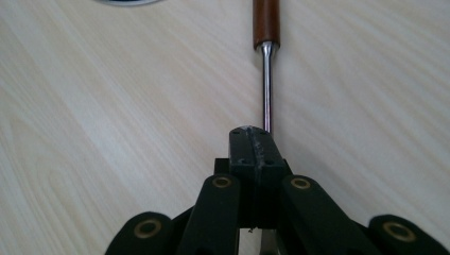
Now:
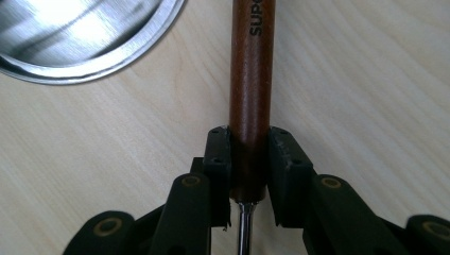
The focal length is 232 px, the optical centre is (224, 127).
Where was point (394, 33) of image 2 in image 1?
out of view
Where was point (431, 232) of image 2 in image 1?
on the gripper
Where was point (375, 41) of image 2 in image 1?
out of view
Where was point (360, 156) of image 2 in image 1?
[364, 33]
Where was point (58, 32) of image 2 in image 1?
out of view
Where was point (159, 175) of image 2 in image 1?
[207, 59]
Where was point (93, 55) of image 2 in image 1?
out of view
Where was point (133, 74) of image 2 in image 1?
out of view
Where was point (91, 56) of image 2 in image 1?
out of view
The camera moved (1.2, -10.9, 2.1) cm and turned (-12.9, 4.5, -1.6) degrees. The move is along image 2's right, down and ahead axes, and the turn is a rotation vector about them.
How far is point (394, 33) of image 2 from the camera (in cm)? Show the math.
In image 1: out of view, so can't triangulate
Depth ≈ 11.9 cm
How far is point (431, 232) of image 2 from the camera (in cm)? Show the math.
In image 1: it moves with the camera, so can't triangulate
Depth ≈ 5.2 cm
